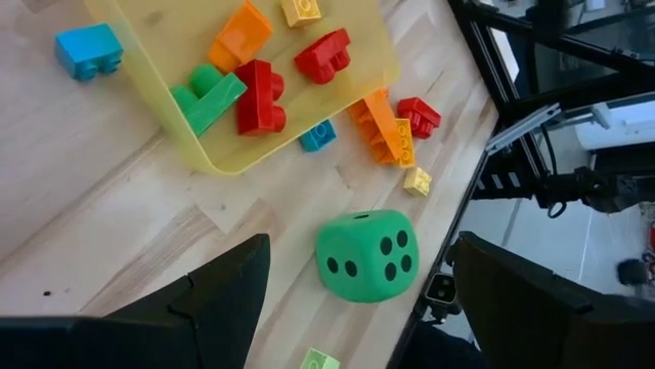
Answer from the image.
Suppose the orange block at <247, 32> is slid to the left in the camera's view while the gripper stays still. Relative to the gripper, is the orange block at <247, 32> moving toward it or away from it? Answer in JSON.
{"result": "away from it"}
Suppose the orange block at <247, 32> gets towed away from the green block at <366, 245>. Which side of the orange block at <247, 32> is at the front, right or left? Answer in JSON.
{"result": "left"}
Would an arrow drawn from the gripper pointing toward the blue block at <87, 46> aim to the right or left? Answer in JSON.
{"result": "left"}
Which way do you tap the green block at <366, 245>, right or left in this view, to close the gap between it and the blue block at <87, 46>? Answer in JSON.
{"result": "left"}
